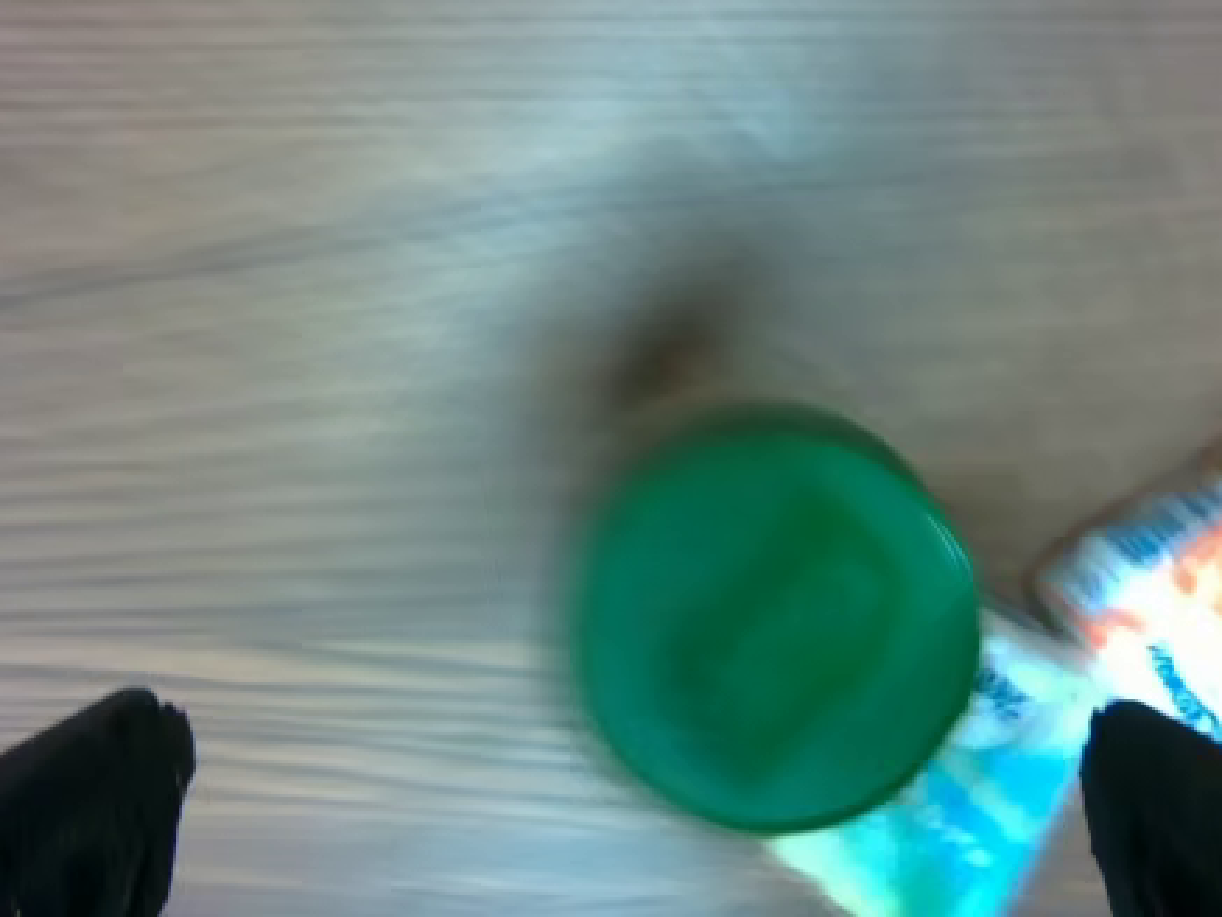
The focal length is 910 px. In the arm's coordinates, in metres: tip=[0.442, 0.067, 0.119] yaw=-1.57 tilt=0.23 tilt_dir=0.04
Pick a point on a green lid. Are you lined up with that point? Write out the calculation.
Green lid: pixel (778, 619)
Where the gripper would land: (654, 595)
Gap right in the image ≈ 0.018 m
Gap up in the image ≈ -0.002 m
Image right, in the arm's axes = (cos(yaw), sin(yaw)) = (cos(-1.57), sin(-1.57)) = (0.001, -1.000)
Image up, in the arm's axes = (-sin(yaw), cos(yaw)) = (1.000, 0.001)
Move = gap right × image right + gap up × image up = 0.018 × (0.001, -1.000) + (-0.002) × (1.000, 0.001) = (-0.002, -0.018) m
Goal = tip + move = (0.442, 0.067) + (-0.002, -0.018) = (0.440, 0.049) m
Length of the move = √((-0.002)² + (-0.018)²) = 0.018 m
Lined up (within 0.02 m)? 0.018 < 0.02, so yes
